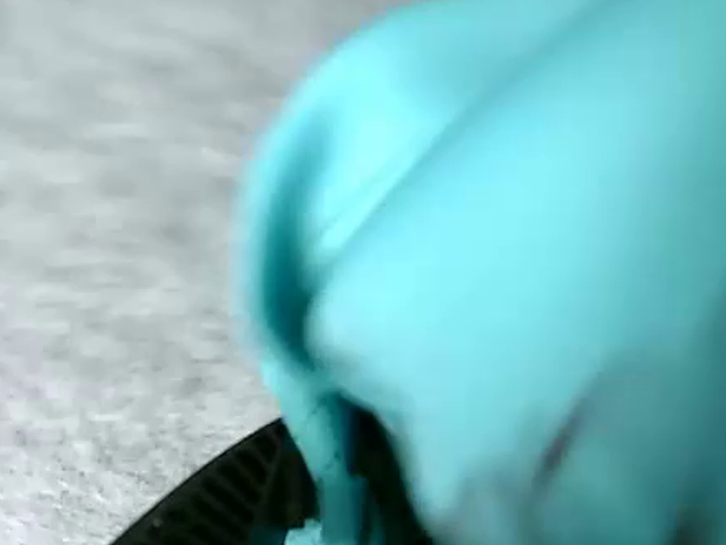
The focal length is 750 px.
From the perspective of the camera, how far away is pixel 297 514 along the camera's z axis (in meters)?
0.12

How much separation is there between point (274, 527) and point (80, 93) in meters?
0.07

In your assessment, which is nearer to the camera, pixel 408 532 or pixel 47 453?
pixel 408 532

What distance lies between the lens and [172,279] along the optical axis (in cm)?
12.4

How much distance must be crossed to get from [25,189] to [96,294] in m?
0.02

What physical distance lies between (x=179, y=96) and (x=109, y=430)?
3.47 inches

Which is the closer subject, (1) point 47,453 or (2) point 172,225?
(2) point 172,225

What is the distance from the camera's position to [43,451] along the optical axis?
174 mm

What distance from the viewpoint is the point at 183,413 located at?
0.15 metres

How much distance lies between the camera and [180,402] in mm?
149

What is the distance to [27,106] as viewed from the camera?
10.7 centimetres

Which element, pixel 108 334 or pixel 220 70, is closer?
pixel 220 70

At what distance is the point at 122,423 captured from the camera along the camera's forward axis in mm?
159

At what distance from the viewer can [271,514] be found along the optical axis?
0.10 m

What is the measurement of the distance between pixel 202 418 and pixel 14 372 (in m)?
0.04

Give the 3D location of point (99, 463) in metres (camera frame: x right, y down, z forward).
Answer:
(-0.061, 0.044, 0.173)

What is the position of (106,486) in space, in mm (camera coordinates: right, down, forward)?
(-62, 52, 180)

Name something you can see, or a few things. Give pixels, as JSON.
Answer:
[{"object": "teal shirt", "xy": [601, 251]}]
